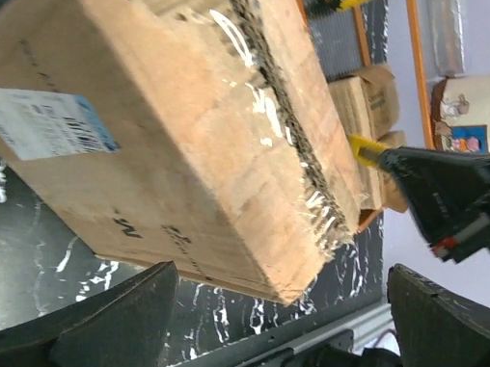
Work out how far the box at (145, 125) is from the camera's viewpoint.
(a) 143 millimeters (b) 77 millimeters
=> (a) 143 millimeters
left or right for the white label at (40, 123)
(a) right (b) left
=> (b) left
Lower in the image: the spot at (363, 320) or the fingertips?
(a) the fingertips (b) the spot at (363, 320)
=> (b) the spot at (363, 320)
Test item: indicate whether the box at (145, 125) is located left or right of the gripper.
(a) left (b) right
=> (a) left
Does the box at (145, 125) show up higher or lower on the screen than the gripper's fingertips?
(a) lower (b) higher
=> (b) higher
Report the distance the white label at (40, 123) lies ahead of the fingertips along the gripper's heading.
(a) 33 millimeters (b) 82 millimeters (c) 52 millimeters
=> (b) 82 millimeters
